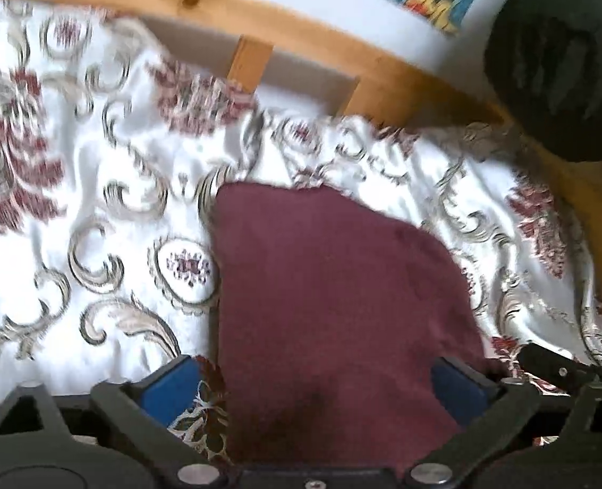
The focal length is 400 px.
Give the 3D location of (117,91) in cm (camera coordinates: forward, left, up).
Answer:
(38.6, 20.3, 17.1)

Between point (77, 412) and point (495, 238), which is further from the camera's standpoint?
point (495, 238)

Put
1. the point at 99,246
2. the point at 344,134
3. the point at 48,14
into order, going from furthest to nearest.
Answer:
the point at 344,134
the point at 48,14
the point at 99,246

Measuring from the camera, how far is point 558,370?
188 mm

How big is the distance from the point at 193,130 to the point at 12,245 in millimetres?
258

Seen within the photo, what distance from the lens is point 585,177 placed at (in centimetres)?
54.7

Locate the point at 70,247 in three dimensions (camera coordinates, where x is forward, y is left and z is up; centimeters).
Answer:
(26.2, 17.1, 0.0)

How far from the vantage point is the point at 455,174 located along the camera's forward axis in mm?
519

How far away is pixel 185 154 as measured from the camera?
1.284 feet

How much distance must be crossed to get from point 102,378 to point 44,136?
0.728 ft

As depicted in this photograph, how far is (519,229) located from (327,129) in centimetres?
29.3

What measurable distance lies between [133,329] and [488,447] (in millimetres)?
234

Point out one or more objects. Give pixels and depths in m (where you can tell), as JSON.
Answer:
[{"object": "maroon garment", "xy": [332, 312]}, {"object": "bedspread", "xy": [19, 216], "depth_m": 0.244}]

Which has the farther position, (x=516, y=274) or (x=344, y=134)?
(x=344, y=134)

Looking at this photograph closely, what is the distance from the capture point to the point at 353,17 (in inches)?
21.69

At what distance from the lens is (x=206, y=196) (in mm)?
369

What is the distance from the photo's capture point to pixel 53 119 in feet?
1.011

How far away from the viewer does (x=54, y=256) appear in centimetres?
25.0
